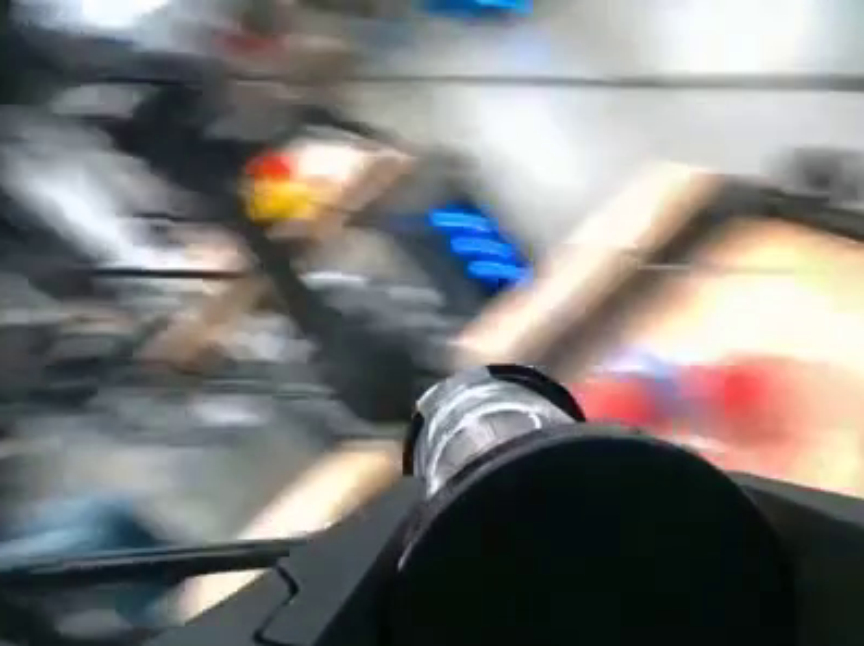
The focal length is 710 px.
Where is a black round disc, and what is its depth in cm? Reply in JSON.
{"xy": [590, 599], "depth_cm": 7.6}
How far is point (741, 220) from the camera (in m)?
0.676
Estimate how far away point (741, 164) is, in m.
2.550
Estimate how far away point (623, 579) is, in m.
0.077
